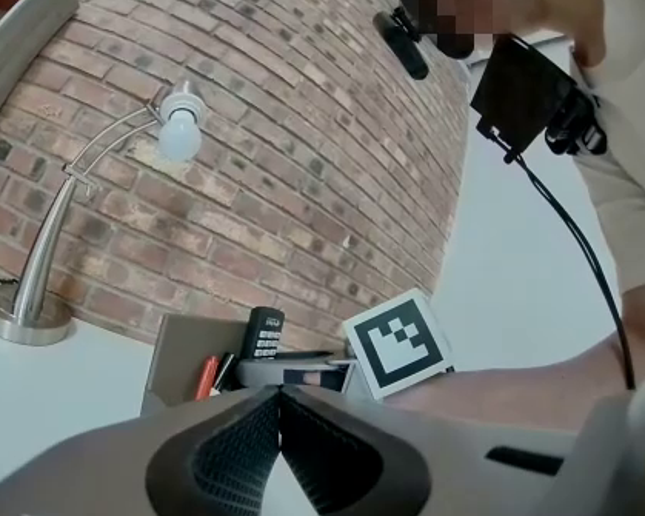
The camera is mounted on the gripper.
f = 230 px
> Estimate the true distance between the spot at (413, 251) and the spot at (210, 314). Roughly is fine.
0.70 m
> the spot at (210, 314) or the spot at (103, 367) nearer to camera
the spot at (103, 367)
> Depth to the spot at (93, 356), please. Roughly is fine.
0.26 m
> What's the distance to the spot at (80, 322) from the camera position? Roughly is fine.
0.28 m
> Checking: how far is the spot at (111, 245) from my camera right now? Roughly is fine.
0.32 m
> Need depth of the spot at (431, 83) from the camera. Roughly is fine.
0.90 m
